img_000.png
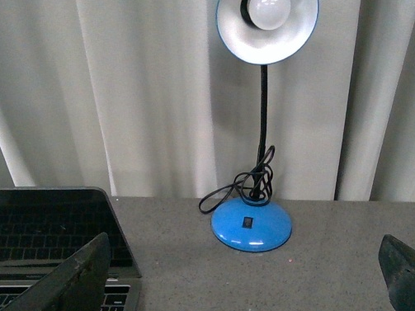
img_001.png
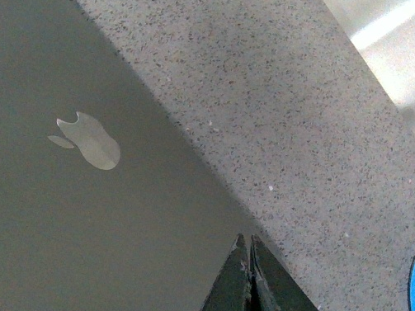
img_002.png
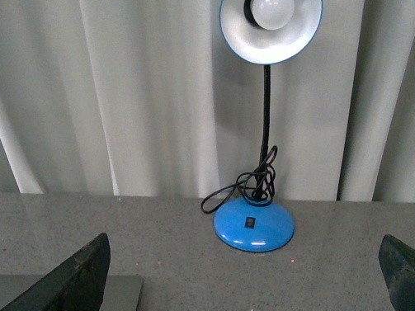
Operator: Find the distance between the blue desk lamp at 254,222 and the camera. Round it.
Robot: about 53 cm
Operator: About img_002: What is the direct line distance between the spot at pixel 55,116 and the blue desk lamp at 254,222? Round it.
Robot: about 41 cm
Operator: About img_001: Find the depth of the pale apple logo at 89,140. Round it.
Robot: about 22 cm
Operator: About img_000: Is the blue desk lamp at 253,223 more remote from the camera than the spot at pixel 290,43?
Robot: yes
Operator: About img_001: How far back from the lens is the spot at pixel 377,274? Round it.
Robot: about 29 cm
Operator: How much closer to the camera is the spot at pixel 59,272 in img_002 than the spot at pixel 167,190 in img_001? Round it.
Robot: 16 cm
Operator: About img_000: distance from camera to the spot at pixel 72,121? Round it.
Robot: about 62 cm
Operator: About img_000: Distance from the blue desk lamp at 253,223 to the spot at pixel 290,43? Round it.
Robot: about 28 cm
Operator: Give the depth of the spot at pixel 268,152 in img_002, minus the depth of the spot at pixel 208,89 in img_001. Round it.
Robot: 32 cm
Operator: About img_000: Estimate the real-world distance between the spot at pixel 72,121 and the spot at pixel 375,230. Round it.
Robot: about 58 cm
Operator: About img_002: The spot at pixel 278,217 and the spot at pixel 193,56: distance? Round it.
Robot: about 29 cm
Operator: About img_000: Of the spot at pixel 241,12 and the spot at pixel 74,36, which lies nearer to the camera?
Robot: the spot at pixel 241,12
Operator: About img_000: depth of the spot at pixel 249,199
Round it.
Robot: about 57 cm
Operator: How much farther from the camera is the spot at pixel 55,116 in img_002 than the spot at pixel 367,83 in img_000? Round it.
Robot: 10 cm
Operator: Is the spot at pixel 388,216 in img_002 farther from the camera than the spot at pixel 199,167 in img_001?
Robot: yes
